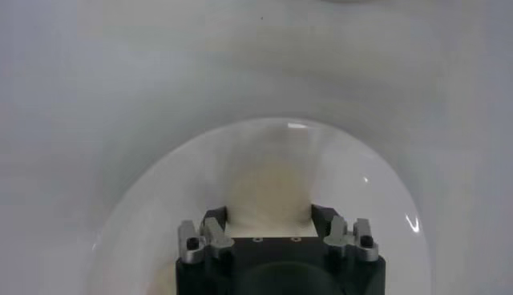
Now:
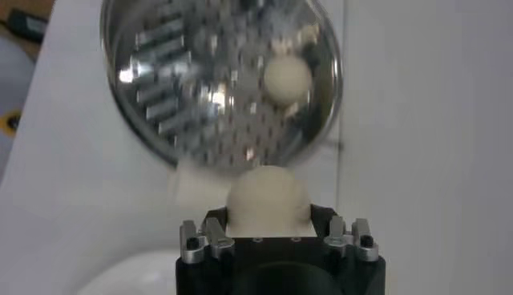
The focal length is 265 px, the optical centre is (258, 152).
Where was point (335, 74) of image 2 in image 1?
out of view
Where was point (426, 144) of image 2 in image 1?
out of view
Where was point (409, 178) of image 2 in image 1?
out of view
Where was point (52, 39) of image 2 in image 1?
out of view
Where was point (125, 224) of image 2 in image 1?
[203, 78]
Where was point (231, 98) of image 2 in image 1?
out of view
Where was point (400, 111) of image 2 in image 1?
out of view
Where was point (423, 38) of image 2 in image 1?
out of view
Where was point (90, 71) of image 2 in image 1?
out of view
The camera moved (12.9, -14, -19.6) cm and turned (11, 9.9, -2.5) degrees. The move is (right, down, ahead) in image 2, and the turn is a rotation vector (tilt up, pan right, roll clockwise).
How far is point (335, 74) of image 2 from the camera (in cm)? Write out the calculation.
Same point in image 1: out of view, so can't triangulate
Depth ~ 36.9 cm
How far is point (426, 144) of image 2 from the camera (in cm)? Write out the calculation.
Same point in image 1: out of view, so can't triangulate
Depth ~ 46.0 cm
